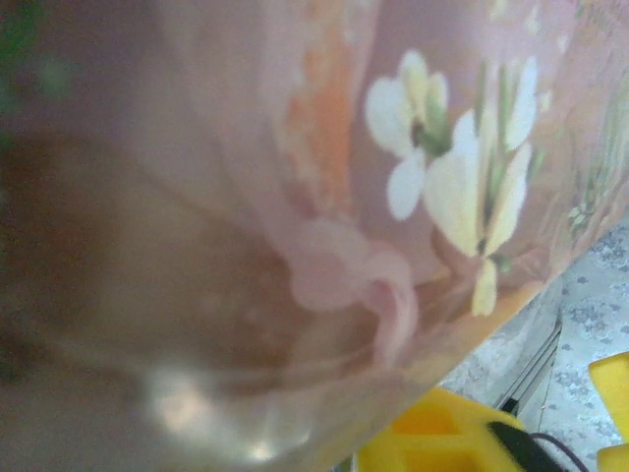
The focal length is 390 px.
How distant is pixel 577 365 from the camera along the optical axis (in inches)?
23.88

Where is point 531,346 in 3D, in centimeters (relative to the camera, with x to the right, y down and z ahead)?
(26.6, 13.8, 48.1)

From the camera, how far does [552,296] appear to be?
0.510m

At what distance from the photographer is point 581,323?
59.2 centimetres

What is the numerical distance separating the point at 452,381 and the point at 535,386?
1.150 feet

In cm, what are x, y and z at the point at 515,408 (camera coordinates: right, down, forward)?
(24.7, 21.6, 48.0)

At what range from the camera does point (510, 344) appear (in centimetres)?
40.5

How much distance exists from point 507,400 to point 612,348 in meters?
0.248

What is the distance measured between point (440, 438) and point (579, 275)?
0.646m

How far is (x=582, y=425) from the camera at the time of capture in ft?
2.025

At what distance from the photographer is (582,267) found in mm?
576

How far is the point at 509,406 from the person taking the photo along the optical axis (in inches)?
18.13

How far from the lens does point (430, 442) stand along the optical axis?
2.26 inches

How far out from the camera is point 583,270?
1.888 ft

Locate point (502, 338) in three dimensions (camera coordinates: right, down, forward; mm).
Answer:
(181, 101, 378)
